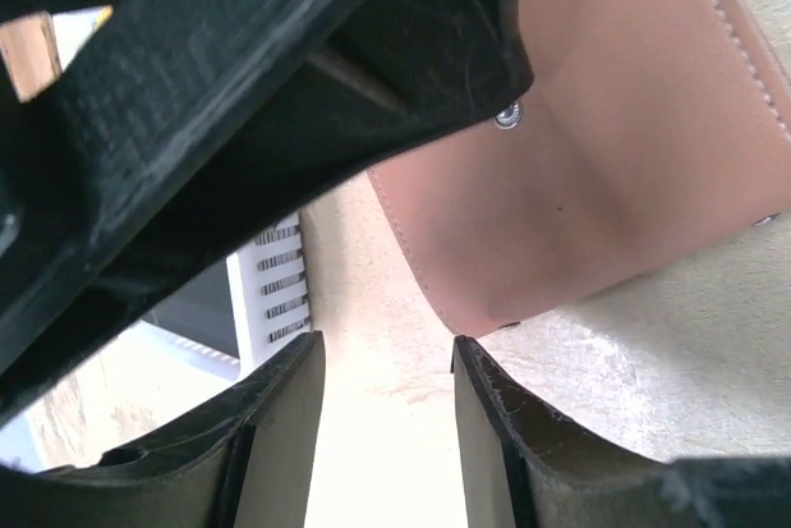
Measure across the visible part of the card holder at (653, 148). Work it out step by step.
Physical size: about 10.6 cm
Opposite edges: (383, 205), (762, 35)
Size in the image = sqrt((762 - 383)^2 + (205 - 35)^2) = 415 px
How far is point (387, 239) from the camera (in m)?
0.20
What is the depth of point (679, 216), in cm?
12.3
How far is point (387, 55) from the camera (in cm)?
7.7
